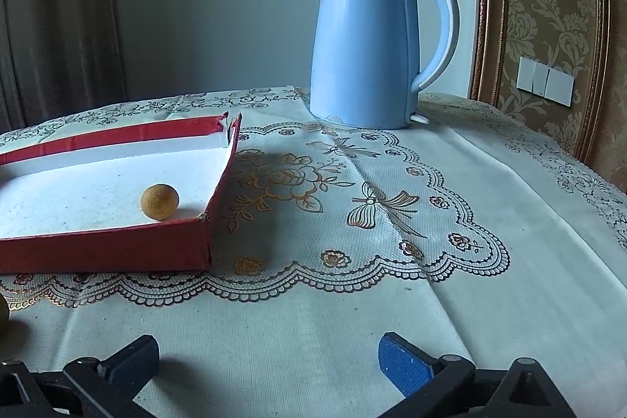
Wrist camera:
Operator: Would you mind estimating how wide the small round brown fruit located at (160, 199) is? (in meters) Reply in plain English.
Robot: A gripper closing on the small round brown fruit located at (160, 199) needs an opening of about 0.03m.
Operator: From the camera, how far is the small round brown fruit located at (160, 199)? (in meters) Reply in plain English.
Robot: From where the picture was taken, the small round brown fruit located at (160, 199) is about 0.22m away.
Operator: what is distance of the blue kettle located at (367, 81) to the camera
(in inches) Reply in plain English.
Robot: Looking through the camera, the blue kettle located at (367, 81) is about 15in away.
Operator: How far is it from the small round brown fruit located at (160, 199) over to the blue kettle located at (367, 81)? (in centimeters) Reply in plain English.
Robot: Taking depth into account, the small round brown fruit located at (160, 199) and the blue kettle located at (367, 81) are 30cm apart.
